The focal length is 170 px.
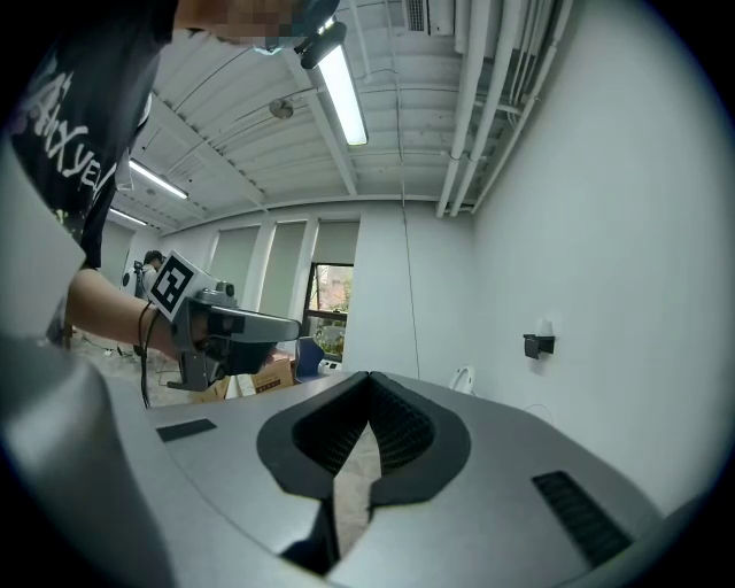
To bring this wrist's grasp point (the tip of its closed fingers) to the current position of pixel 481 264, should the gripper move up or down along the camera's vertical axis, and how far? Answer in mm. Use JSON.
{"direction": "up", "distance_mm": 322}

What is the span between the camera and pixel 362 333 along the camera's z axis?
2102mm

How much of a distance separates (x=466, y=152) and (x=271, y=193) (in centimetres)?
300.4

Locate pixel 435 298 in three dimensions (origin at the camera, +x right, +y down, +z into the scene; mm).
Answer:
(823, 124, 1995)

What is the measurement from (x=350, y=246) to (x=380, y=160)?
4.075ft

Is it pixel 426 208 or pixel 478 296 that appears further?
pixel 426 208

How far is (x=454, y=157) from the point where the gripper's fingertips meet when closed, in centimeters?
179.8

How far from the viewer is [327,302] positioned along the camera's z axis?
2597mm

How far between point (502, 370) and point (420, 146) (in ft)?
7.543

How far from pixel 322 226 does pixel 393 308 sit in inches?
69.74

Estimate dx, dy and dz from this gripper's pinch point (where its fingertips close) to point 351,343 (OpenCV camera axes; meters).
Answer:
(-0.177, 0.648, 1.996)

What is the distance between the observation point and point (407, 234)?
222.4 cm

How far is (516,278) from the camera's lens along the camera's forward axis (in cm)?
112.6

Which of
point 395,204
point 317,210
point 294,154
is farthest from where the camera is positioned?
point 317,210

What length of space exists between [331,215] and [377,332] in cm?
190.5

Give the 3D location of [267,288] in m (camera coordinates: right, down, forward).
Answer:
(-1.646, 0.020, 2.653)

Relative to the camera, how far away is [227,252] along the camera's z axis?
3117 millimetres

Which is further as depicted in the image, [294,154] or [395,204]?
[395,204]

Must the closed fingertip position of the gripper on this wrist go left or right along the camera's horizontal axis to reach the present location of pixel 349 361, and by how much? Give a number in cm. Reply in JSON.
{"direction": "left", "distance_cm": 20.5}

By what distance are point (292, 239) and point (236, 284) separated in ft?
4.721

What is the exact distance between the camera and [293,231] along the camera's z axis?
2.779 metres

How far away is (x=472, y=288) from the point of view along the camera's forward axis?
75.48 inches

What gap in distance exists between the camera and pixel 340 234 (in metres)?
2.639

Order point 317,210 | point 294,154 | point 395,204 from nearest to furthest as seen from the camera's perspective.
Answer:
point 294,154 → point 395,204 → point 317,210

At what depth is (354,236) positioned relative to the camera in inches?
101.63

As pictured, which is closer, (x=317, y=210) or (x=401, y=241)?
(x=401, y=241)

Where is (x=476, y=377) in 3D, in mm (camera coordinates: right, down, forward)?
(1178, 968, 1581)
